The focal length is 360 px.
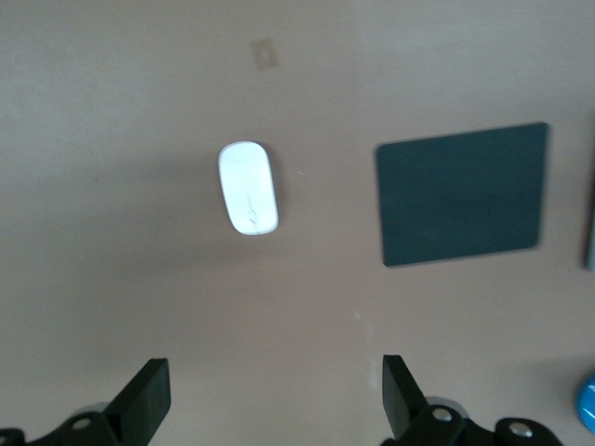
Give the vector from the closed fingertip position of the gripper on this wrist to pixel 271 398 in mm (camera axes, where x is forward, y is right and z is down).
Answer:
(390, -35, 202)

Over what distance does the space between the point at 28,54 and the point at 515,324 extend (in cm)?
69.8

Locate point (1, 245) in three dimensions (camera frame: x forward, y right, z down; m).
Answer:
(0.466, -0.390, 0.024)

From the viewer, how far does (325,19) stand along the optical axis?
1.248ft

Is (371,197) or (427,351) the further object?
(427,351)

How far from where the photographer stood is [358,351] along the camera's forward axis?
1.723 feet

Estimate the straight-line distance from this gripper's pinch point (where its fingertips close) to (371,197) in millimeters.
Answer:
315

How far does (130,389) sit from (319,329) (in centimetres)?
40.7

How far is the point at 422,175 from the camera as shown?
17.18 inches

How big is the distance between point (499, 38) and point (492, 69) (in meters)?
0.03

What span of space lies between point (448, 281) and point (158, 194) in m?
0.40

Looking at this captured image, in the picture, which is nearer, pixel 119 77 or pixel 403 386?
pixel 403 386

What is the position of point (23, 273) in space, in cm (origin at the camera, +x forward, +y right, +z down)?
(48.0, -37.2, 6.3)

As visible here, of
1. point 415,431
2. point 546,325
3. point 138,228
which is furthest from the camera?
point 546,325

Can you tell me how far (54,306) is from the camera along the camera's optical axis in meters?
0.50

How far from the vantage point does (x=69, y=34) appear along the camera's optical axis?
0.38 meters

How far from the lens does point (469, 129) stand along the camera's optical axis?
0.42 meters

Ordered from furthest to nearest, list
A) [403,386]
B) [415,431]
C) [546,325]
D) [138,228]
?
[546,325], [138,228], [403,386], [415,431]

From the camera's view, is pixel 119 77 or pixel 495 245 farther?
pixel 495 245

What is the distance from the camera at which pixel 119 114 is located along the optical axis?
412mm

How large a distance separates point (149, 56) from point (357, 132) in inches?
9.69

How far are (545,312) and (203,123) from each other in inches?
20.72

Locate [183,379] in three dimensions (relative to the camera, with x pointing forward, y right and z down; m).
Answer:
(0.542, -0.177, 0.231)

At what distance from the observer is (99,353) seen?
525mm

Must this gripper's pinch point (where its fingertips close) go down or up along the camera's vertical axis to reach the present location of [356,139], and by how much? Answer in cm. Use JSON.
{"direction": "up", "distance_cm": 16.5}

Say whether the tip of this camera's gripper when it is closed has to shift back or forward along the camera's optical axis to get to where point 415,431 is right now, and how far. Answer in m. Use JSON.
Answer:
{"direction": "back", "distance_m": 0.068}

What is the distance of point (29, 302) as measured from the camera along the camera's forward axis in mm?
495
